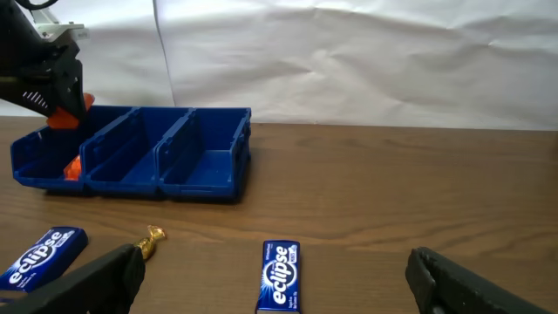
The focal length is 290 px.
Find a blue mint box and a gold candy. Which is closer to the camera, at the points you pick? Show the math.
Blue mint box: pixel (280, 288), depth ≈ 25.1 cm
Gold candy: pixel (158, 235), depth ≈ 32.6 cm
Comparison: 25.1 < 32.6
Closer: blue mint box
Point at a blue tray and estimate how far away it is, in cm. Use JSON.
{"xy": [155, 151], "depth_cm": 36.3}
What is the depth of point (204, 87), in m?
0.598
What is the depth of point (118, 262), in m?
0.082
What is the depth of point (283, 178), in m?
0.443
